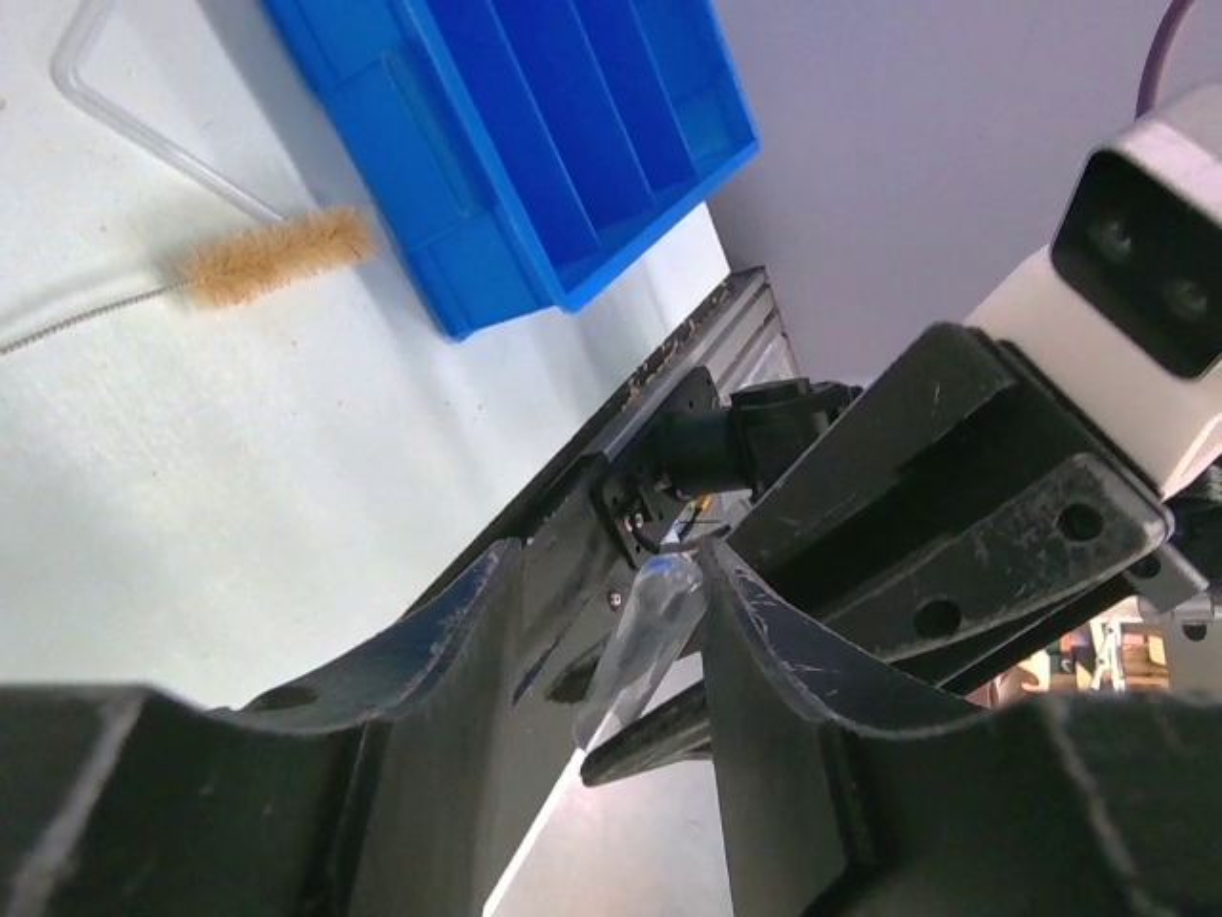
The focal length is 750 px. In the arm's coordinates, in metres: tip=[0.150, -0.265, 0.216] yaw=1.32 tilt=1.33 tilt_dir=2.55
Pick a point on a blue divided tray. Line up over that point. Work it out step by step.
Blue divided tray: pixel (531, 138)
Going straight down, the gripper lands at: (148, 606)
Error right in the image: about 0.130 m
Error up in the image: about 0.256 m
Image right, in the arm's axes = (cos(yaw), sin(yaw)) = (cos(1.32), sin(1.32)) = (0.248, 0.969)
Image up, in the arm's axes = (-sin(yaw), cos(yaw)) = (-0.969, 0.248)
Move = error right * image right + error up * image up = 0.130 * (0.248, 0.969) + 0.256 * (-0.969, 0.248) = (-0.216, 0.189) m
New position = tip + move = (0.150, -0.265) + (-0.216, 0.189) = (-0.066, -0.076) m
Length of the move = sqrt((-0.216)^2 + 0.189^2) = 0.287 m
Lined up to begin with (within 0.02 m)? 0.287 >= 0.02, so no
